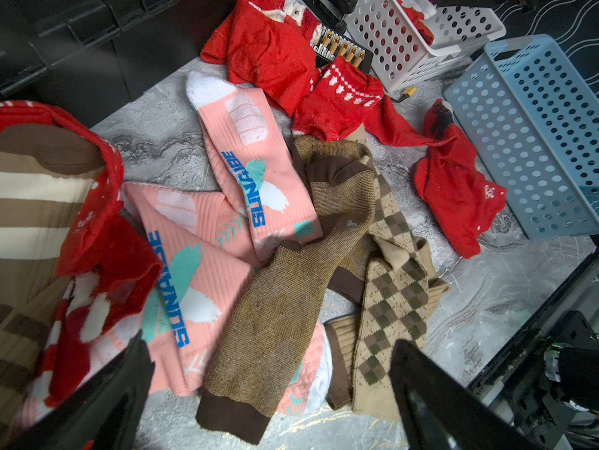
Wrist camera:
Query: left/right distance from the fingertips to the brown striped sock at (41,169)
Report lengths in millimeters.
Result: 182 millimetres left
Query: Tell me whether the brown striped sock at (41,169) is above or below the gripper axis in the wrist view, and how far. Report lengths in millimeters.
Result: 27 millimetres up
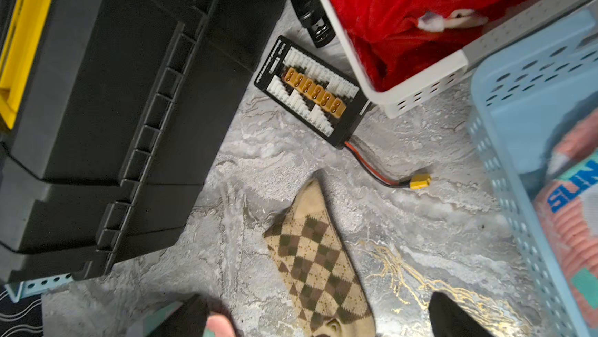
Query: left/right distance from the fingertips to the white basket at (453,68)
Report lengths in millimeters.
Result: 85 millimetres right
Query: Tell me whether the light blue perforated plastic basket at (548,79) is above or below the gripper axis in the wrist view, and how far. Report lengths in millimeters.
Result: 70 millimetres up
